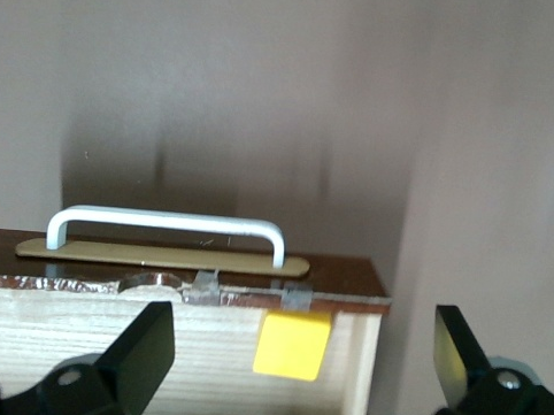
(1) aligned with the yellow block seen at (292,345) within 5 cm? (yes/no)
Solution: No.
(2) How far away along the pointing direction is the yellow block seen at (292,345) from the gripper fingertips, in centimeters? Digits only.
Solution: 15.4
